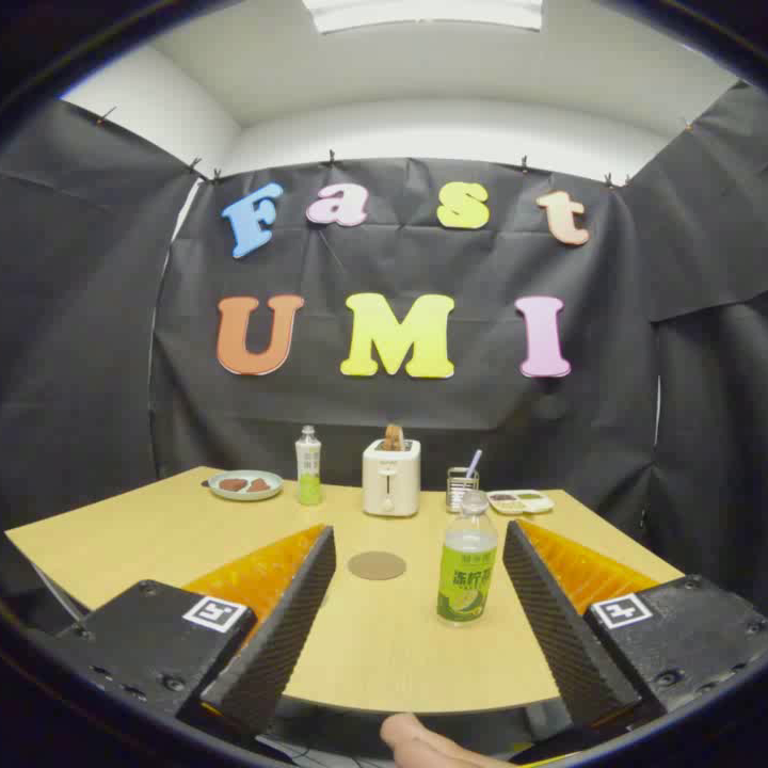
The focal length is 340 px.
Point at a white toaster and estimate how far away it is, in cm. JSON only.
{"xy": [390, 465], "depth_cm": 70.0}
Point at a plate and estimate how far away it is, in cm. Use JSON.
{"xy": [248, 476], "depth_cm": 83.5}
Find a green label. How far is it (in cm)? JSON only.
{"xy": [466, 566], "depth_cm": 31.1}
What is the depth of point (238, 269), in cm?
101.1
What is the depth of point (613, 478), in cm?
94.7
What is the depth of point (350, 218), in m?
1.037
